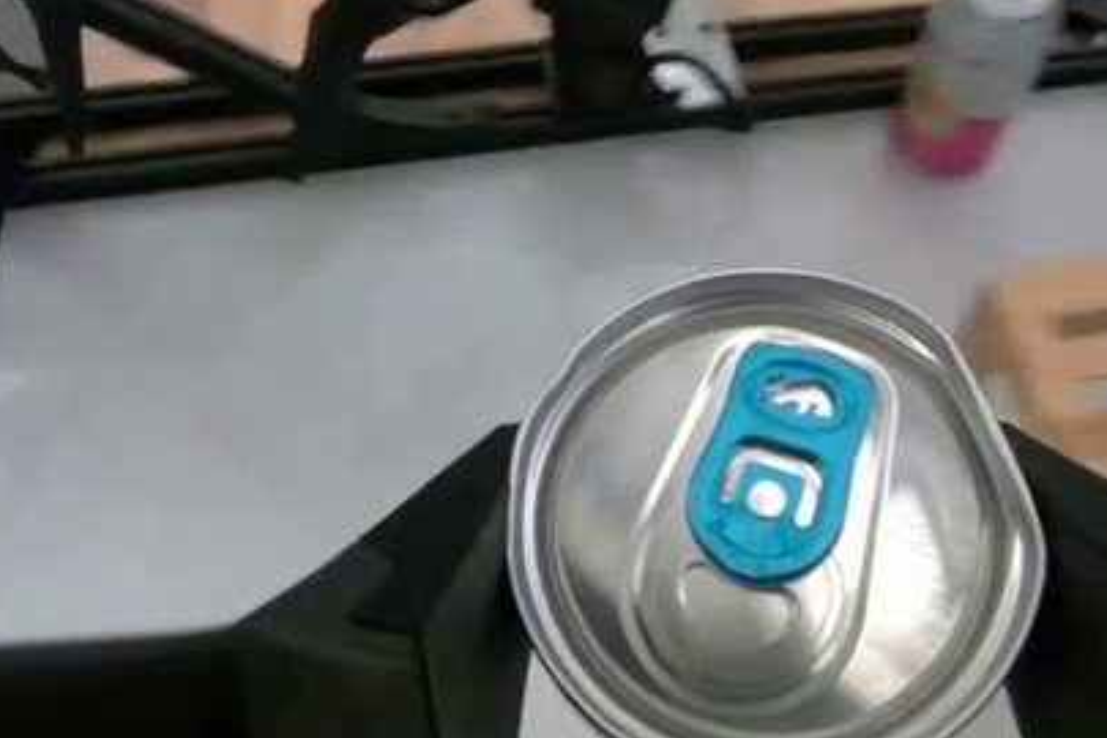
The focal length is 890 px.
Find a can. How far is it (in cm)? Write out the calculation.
Location: (774, 553)
Opposite edges: (537, 644), (997, 427)
Span in pixels = √((997 − 537)² + (644 − 427)²) = 509 px
True span ≈ 5.0 cm
Distance = focal length × true span / span in pixels = 890 × 5.0 / 509 = 8.7 cm
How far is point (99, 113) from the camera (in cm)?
54.0
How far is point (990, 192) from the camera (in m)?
0.552
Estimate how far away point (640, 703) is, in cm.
8.2
